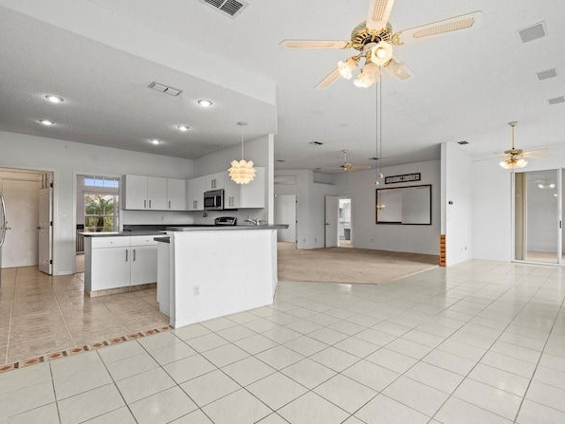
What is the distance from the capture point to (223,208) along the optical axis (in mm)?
6048

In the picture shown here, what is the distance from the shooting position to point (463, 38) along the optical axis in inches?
122

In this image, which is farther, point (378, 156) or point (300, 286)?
point (378, 156)

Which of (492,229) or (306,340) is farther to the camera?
(492,229)

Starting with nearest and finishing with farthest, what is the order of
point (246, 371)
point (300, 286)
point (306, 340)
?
point (246, 371) < point (306, 340) < point (300, 286)

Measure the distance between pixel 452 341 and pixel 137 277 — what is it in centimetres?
435

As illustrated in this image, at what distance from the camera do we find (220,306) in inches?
141

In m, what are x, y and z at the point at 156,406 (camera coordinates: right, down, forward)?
(-0.78, 1.21, 1.86)

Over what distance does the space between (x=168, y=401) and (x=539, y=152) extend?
755 cm

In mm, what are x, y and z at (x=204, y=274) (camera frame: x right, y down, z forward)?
(-902, 718, 3453)

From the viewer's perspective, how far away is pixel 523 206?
320 inches

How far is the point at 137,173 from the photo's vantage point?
22.9 feet

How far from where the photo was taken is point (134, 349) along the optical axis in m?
2.67

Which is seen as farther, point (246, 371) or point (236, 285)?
point (236, 285)

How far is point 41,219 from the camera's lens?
6448 mm

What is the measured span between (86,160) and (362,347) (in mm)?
6450

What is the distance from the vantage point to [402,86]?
167 inches

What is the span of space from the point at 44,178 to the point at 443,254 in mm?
9206

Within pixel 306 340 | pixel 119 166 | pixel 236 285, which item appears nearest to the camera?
pixel 306 340

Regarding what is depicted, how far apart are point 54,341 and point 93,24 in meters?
2.88

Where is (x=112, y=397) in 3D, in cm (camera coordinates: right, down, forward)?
(-111, 121, 195)

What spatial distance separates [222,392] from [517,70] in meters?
4.78

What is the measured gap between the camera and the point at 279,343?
2816mm
